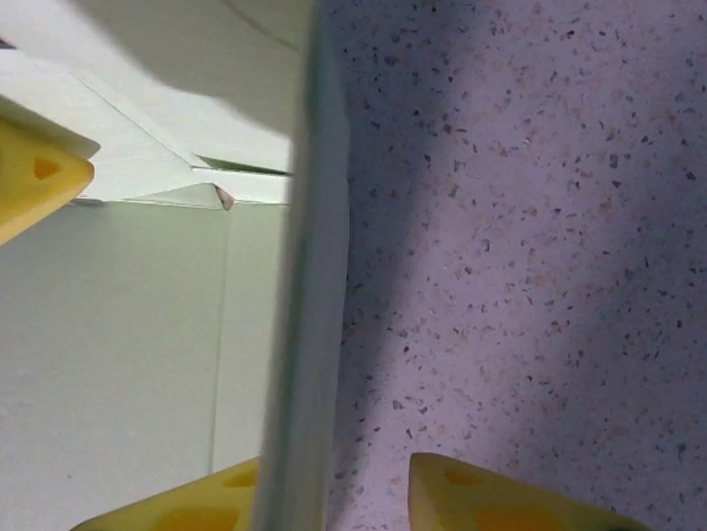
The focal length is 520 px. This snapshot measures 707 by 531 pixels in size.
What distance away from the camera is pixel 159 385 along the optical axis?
183mm

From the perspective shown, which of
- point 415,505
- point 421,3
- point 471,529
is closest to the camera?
point 471,529

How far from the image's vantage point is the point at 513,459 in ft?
0.62

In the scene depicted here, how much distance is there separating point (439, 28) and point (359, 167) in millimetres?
52

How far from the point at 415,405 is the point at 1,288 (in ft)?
0.50

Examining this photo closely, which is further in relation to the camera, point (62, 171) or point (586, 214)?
point (586, 214)

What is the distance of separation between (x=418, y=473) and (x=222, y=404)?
119 mm

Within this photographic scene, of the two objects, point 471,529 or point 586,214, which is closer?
point 471,529

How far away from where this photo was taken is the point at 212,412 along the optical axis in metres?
0.18

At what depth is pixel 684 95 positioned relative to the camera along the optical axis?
0.18 metres

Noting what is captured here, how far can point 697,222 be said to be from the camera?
0.601 ft

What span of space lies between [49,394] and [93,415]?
1.8 cm

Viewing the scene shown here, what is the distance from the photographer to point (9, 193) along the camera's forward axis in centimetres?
9.2

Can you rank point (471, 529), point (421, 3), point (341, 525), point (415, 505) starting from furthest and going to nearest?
1. point (341, 525)
2. point (421, 3)
3. point (415, 505)
4. point (471, 529)

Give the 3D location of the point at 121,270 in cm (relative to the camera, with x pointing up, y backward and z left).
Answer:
(-0.2, -17.9, 8.1)

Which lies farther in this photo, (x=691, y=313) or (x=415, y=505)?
(x=691, y=313)

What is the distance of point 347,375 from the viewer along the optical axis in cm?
18.3

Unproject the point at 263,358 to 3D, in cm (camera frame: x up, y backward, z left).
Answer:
(-3.3, -18.0, 3.2)

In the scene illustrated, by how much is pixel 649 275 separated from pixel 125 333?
0.19 metres

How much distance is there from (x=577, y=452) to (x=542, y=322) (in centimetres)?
5.3

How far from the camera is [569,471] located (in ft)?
0.63

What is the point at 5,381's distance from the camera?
18.1 cm

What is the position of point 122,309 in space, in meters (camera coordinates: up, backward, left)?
(-0.016, -0.180, 0.082)
